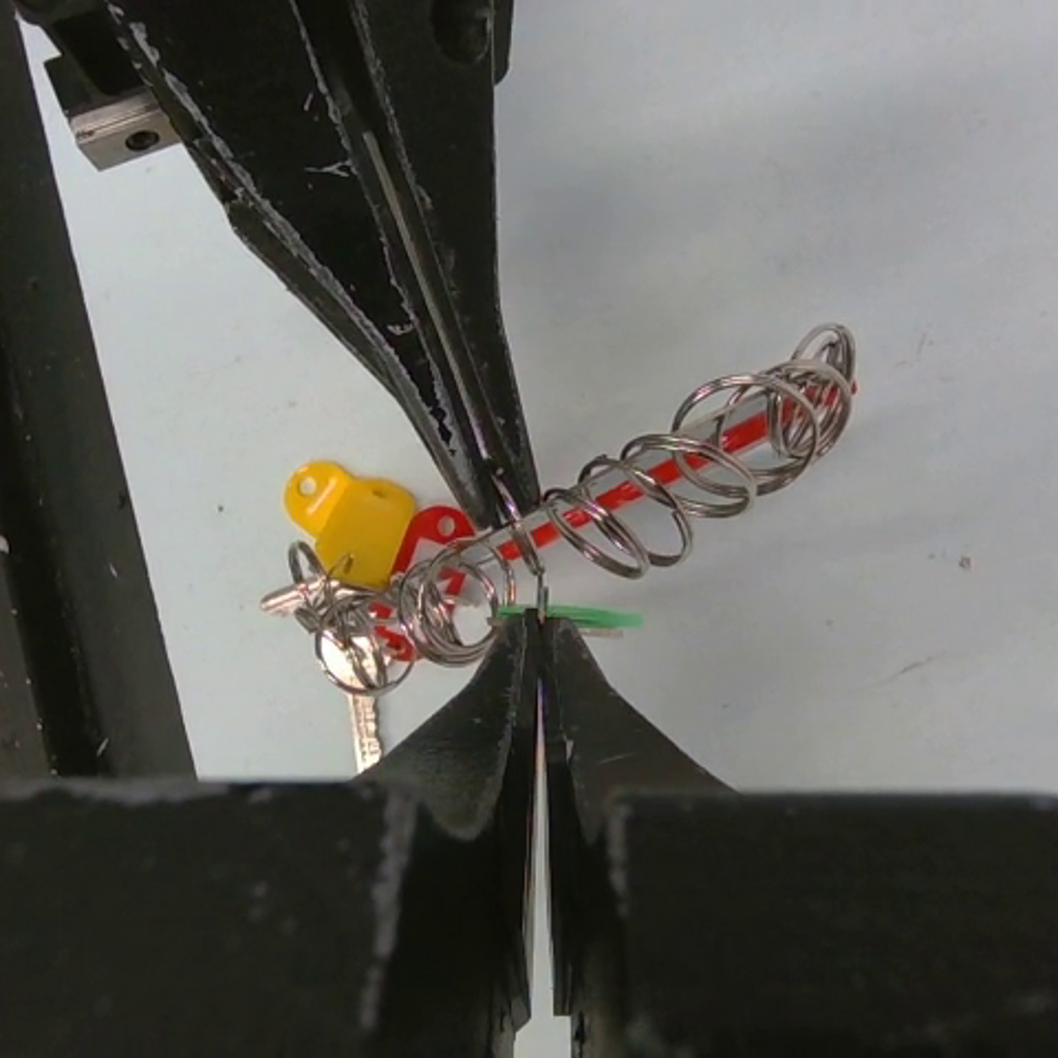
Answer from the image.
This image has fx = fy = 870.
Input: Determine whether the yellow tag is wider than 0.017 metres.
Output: Yes.
